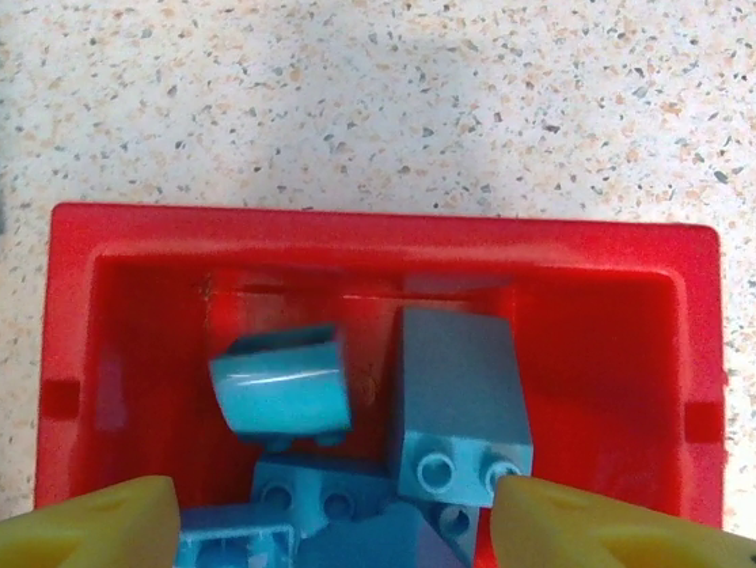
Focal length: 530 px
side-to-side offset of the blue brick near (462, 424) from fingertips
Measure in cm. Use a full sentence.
The left/right displacement of the blue brick near (462, 424) relative to the tool tip is 3.2 cm right.
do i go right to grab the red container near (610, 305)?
Yes
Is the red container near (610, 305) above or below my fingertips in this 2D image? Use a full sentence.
In the 2D image, the red container near (610, 305) is above the fingertips.
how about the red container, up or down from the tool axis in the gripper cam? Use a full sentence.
To be aimed dead at the red container, I should move in my camera view up.
